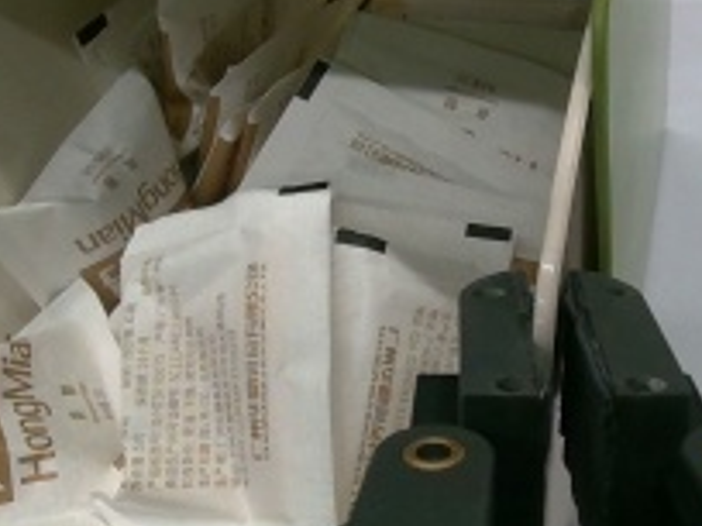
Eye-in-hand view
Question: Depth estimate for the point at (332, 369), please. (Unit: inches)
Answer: 5.1 in

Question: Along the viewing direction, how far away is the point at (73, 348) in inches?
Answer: 6.4 in

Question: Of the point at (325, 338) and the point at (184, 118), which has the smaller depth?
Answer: the point at (325, 338)

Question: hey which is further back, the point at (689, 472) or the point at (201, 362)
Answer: the point at (201, 362)

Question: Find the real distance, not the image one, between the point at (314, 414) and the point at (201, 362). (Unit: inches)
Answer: 1.1 in

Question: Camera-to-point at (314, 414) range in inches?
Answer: 4.9 in

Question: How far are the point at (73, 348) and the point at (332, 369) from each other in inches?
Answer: 2.4 in

